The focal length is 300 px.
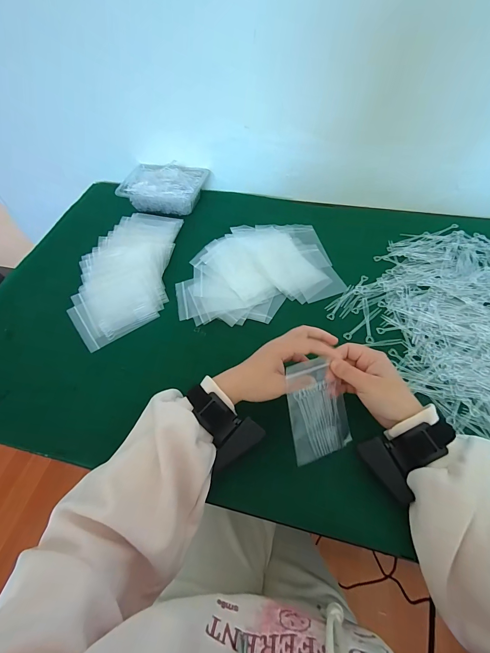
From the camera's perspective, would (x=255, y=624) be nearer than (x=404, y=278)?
Yes

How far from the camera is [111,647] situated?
0.215 m

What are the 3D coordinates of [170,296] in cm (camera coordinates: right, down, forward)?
(-13.2, -5.3, 53.8)

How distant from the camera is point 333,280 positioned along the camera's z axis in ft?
1.770

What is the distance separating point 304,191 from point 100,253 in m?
0.491

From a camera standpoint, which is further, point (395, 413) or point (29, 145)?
point (29, 145)

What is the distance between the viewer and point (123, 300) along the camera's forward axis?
0.515m

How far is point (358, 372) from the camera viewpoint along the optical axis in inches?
14.43

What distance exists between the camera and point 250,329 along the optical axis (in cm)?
48.7

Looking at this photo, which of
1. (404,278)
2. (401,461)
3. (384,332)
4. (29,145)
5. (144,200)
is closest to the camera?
(401,461)

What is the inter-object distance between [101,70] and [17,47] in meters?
0.181

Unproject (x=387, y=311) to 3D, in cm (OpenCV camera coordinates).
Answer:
(22.9, -2.4, 48.9)

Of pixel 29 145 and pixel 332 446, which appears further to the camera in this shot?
pixel 29 145

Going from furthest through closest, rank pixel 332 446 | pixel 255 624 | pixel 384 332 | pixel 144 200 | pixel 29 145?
pixel 29 145 > pixel 144 200 > pixel 384 332 > pixel 332 446 > pixel 255 624

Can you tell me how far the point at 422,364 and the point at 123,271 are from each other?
505 mm

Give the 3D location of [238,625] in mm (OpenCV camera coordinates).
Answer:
(-6, 264, 269)

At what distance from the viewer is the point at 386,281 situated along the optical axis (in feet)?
1.729

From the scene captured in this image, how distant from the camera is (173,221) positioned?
63.0 cm

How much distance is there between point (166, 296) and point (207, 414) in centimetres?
21.8

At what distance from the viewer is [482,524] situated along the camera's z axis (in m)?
0.278

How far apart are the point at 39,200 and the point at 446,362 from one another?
1116 millimetres

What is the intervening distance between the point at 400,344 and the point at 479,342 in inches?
4.27

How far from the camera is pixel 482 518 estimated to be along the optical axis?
0.915 ft
